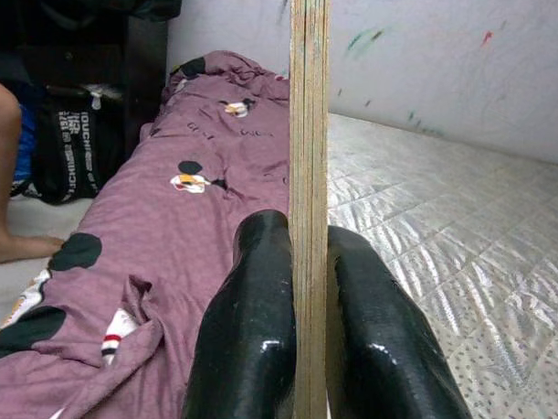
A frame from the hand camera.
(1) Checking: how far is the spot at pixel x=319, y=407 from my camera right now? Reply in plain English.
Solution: From the look of it, the spot at pixel x=319, y=407 is 80mm from the camera.
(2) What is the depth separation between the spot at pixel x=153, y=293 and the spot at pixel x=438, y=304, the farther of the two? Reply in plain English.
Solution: With the spot at pixel x=153, y=293 set to zero depth, the spot at pixel x=438, y=304 sits at 253mm.
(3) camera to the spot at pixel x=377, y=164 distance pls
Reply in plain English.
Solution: The z-distance from the camera to the spot at pixel x=377, y=164 is 1166mm.
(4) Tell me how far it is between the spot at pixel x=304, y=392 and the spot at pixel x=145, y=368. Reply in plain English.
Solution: The straight-line distance between the spot at pixel x=304, y=392 and the spot at pixel x=145, y=368 is 339mm.
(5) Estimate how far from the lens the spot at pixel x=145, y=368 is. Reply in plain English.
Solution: From the lens, the spot at pixel x=145, y=368 is about 367mm away.
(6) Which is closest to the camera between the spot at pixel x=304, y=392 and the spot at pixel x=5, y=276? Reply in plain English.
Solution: In this photo, of the spot at pixel x=304, y=392 and the spot at pixel x=5, y=276, the one closer to the camera is the spot at pixel x=304, y=392.
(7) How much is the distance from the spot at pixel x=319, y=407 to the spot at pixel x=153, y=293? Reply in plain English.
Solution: distance from the spot at pixel x=319, y=407 to the spot at pixel x=153, y=293 is roughly 379mm
